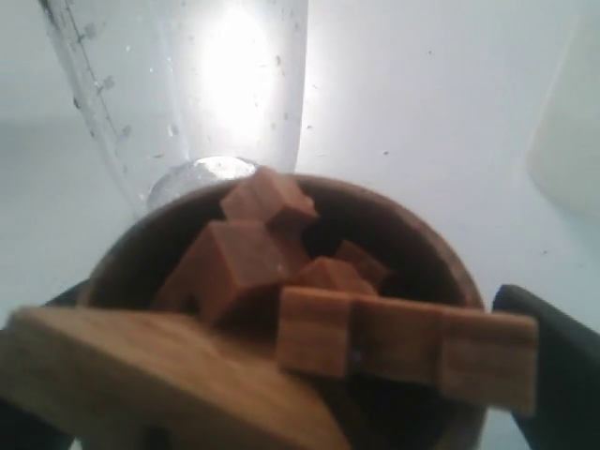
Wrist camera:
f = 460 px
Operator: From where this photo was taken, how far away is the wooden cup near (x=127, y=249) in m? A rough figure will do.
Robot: 0.09 metres
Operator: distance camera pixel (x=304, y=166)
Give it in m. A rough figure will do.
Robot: 0.24 metres
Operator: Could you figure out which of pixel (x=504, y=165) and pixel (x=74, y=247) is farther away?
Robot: pixel (x=504, y=165)
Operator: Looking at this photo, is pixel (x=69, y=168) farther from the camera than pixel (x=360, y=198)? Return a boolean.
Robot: true
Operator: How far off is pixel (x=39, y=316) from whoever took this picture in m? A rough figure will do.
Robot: 0.06 metres
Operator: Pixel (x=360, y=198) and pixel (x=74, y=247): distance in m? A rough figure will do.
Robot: 0.14 metres
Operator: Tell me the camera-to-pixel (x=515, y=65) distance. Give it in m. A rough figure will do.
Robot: 0.33 metres
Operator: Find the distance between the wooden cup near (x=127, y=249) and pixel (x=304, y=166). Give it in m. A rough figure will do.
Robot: 0.15 metres
